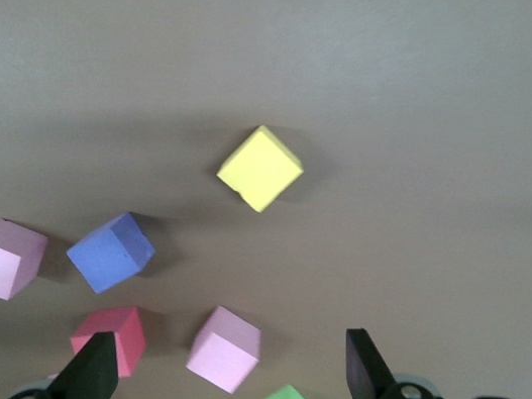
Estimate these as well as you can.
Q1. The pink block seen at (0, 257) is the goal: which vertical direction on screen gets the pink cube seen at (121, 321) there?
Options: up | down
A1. up

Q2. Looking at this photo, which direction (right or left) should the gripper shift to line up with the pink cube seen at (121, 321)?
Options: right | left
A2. left

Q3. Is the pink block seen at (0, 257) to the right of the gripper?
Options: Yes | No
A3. No

